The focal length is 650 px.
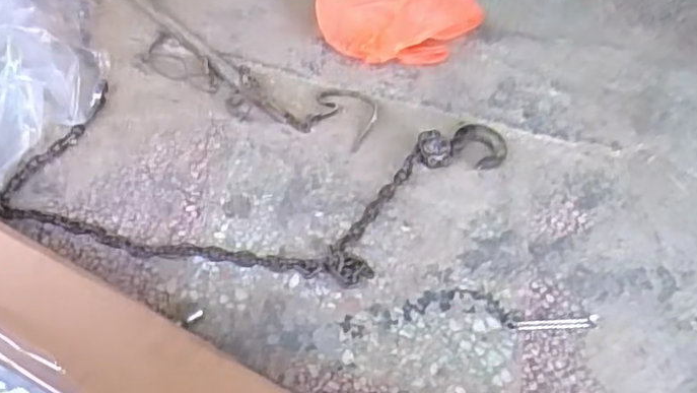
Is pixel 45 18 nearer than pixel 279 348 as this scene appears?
No

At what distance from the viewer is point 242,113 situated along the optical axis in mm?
932

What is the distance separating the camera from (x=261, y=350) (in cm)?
72.2

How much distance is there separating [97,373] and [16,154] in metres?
0.42

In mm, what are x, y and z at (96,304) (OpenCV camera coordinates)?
(-242, 103, 601)

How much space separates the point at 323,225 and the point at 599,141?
0.43m

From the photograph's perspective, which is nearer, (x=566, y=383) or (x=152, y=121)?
(x=566, y=383)

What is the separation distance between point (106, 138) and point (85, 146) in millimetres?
30

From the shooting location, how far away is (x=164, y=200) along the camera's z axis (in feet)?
2.72

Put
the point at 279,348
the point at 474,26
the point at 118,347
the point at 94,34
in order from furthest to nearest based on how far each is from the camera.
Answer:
1. the point at 474,26
2. the point at 94,34
3. the point at 279,348
4. the point at 118,347

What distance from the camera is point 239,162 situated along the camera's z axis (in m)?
0.89

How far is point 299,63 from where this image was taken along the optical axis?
996mm

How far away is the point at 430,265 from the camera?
0.83 m

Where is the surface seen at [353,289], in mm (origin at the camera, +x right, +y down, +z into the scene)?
(5, 112, 785)

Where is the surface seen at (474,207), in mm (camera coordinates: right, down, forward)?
(164, 16, 891)

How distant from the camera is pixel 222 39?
3.313 feet

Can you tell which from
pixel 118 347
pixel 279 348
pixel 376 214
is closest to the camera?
pixel 118 347

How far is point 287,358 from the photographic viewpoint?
72.1 centimetres

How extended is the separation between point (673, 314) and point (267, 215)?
1.667ft

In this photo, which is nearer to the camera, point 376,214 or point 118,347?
point 118,347

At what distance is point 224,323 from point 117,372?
0.20 metres

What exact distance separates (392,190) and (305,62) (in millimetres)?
257

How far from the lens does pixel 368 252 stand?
0.82 meters
